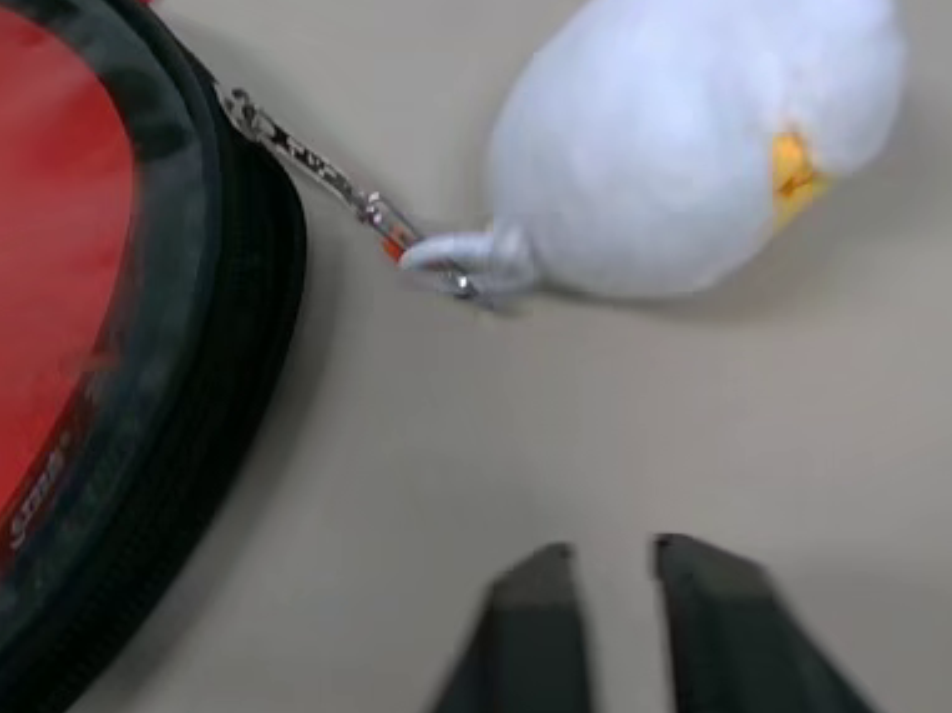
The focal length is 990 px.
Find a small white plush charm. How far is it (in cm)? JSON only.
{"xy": [696, 118], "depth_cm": 13.3}
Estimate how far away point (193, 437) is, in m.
0.144
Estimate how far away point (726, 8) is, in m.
0.135
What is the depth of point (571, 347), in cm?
15.8
